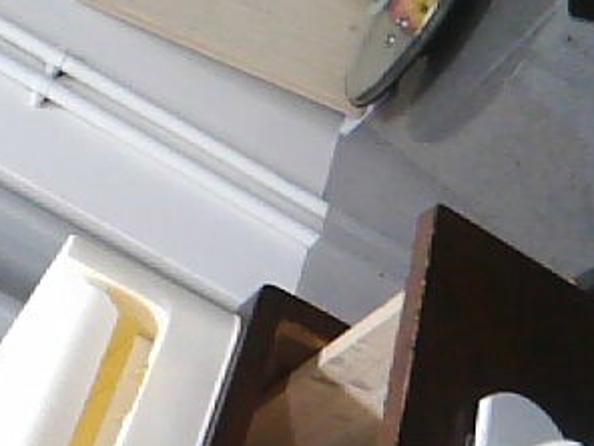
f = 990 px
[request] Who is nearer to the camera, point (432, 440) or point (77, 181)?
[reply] point (432, 440)
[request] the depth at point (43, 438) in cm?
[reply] 31.0
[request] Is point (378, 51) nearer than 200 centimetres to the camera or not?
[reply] yes
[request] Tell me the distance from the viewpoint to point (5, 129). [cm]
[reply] 102.5
